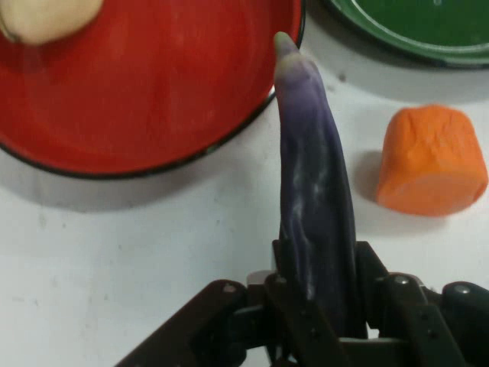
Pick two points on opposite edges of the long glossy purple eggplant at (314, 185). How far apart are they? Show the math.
Real span ≈ 2.5 cm
Endpoints: (281, 189), (348, 182)
Span in the image = sqrt((348 - 281)^2 + (189 - 182)^2) = 67 px
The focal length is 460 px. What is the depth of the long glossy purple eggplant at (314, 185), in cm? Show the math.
Depth = focal length * real span / span in the image = 460 * 2.5 / 67 = 17.2 cm
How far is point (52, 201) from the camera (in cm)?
31.0
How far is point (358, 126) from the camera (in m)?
0.312
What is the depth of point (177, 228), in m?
0.298
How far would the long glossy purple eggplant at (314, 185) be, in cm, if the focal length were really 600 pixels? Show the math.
Depth = focal length * real span / span in the image = 600 * 2.5 / 67 = 22.4 cm
